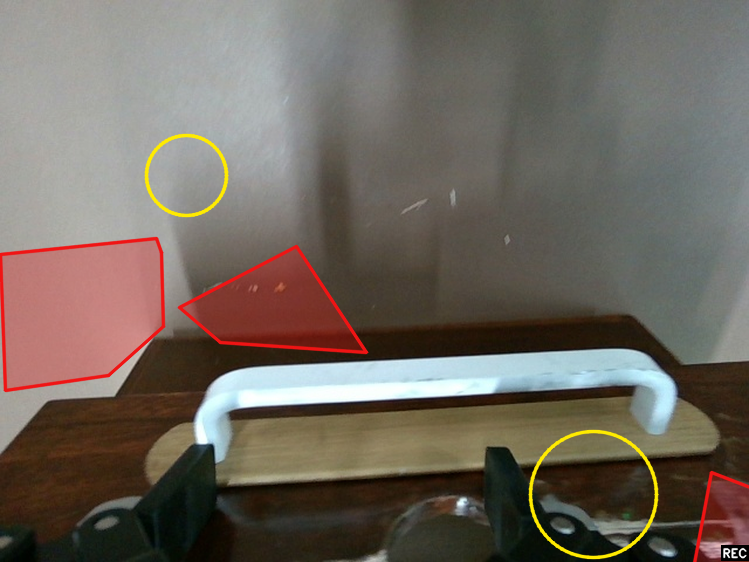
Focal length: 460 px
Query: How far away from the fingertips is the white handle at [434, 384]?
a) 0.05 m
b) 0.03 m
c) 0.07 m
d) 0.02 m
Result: a) 0.05 m
